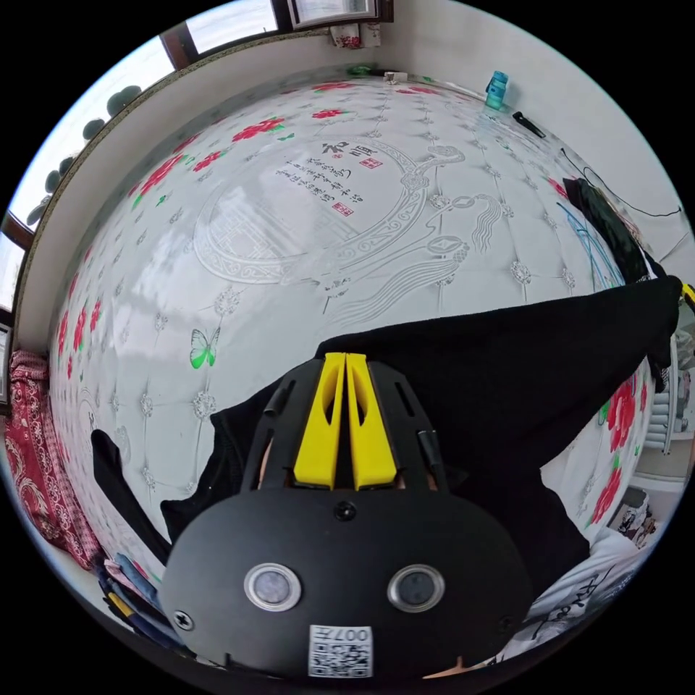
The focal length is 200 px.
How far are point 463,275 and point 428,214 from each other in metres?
0.088

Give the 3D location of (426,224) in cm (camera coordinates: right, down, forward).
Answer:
(8.7, -14.6, 19.5)

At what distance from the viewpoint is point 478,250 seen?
186 mm

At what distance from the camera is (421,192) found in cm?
20.3

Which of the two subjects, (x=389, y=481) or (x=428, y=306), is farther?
(x=428, y=306)

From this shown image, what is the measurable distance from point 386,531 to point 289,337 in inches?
6.55

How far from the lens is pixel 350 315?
181 mm

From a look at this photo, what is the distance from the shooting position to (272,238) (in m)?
0.201

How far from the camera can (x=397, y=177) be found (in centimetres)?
21.0

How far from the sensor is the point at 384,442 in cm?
7.2

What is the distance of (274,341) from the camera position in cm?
18.1

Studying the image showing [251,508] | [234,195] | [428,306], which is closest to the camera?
[251,508]

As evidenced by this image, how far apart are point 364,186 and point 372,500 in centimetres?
30.2

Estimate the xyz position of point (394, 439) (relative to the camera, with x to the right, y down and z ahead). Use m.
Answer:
(0.017, 0.033, 0.073)

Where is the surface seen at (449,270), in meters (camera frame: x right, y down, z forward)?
(0.102, -0.086, 0.184)

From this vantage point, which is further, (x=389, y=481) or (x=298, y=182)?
(x=298, y=182)

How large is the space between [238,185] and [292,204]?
0.432 ft

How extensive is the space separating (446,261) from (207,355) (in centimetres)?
26.8

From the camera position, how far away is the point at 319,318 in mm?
182

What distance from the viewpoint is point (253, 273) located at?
194 millimetres

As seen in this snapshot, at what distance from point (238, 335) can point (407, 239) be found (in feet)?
0.656

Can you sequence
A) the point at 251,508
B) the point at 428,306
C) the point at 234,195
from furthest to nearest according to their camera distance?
the point at 234,195 → the point at 428,306 → the point at 251,508

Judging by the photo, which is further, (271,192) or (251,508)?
(271,192)
